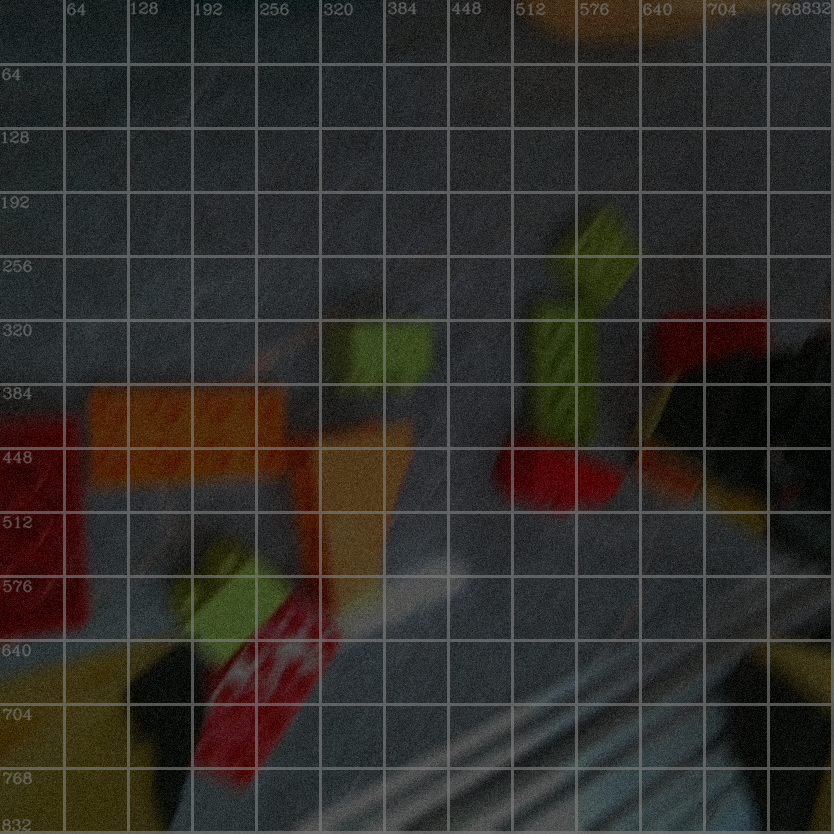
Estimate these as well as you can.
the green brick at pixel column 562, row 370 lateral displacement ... 43 mm to the right.
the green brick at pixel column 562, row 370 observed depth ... 316 mm.
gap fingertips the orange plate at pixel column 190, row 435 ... 168 mm.
